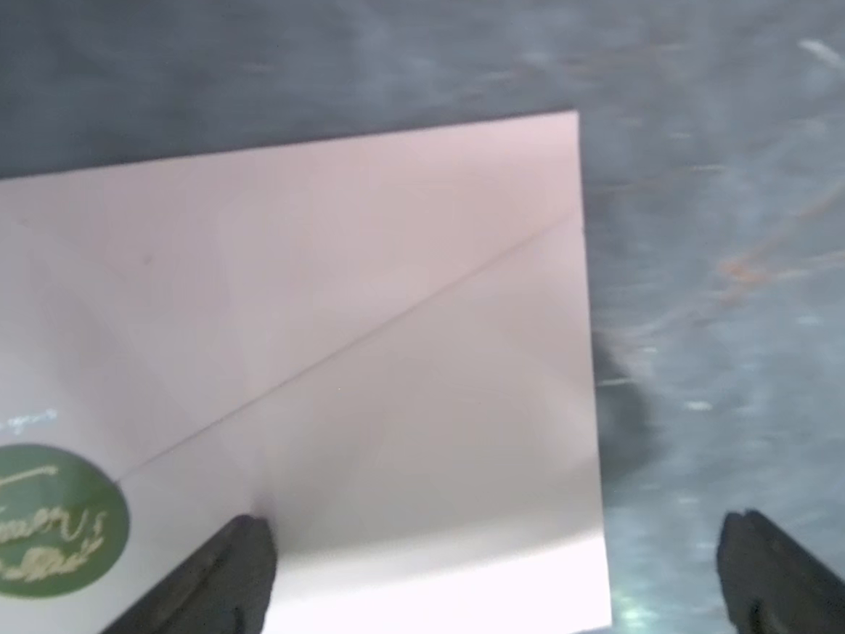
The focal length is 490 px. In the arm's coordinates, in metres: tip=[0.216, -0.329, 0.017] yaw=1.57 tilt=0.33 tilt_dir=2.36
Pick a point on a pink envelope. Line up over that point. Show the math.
Pink envelope: pixel (329, 309)
Going straight down, the gripper lands at: (483, 494)
Offset right in the image ≈ -0.028 m
Offset up in the image ≈ 0.041 m
Image right, in the arm's axes = (cos(yaw), sin(yaw)) = (cos(1.57), sin(1.57)) = (0.001, 1.000)
Image up, in the arm's axes = (-sin(yaw), cos(yaw)) = (-1.000, 0.001)
Move = offset right × image right + offset up × image up = -0.028 × (0.001, 1.000) + 0.041 × (-1.000, 0.001) = (-0.041, -0.028) m
New position = tip + move = (0.216, -0.329) + (-0.041, -0.028) = (0.175, -0.357) m
Length of the move = √((-0.041)² + (-0.028)²) = 0.050 m
Lined up to begin with (within 0.02 m)? 0.050 ≥ 0.02, so no
